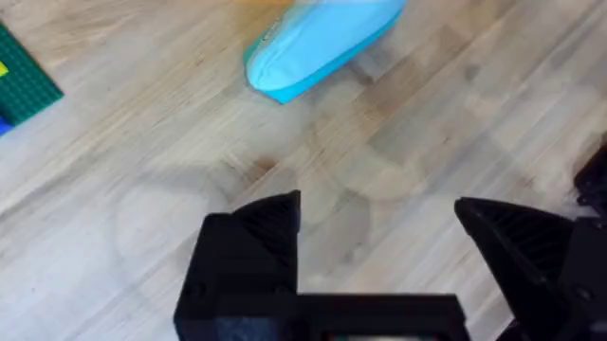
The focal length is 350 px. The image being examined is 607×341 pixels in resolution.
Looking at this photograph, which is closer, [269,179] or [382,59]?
[269,179]

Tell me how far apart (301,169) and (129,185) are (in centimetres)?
18.9

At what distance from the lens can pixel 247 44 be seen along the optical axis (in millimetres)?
409

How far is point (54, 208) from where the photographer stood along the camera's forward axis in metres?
0.35

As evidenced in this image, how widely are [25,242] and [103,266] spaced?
0.254 ft

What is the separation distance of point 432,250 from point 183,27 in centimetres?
40.4

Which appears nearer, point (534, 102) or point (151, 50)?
point (151, 50)

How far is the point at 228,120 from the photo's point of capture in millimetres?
396

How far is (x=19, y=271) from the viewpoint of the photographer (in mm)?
341

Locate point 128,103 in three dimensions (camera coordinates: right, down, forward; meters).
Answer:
(-0.187, -0.077, 0.375)

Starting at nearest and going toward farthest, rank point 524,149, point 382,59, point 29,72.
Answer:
1. point 29,72
2. point 382,59
3. point 524,149

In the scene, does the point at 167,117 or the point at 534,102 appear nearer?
the point at 167,117

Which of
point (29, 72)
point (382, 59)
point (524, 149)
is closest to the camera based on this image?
point (29, 72)

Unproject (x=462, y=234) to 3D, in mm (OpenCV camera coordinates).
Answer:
(211, 79, 451)

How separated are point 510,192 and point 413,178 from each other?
0.485 ft

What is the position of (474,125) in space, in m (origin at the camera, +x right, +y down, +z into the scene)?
(0.235, -0.066, 0.468)

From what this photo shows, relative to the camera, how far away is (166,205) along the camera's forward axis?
37.5 centimetres

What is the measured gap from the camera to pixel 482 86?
47.5cm

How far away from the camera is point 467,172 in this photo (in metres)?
0.46

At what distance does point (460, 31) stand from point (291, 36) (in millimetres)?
283

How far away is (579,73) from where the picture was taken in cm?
51.6

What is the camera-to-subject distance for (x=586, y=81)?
51.8 centimetres

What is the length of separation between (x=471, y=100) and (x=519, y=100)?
0.255ft
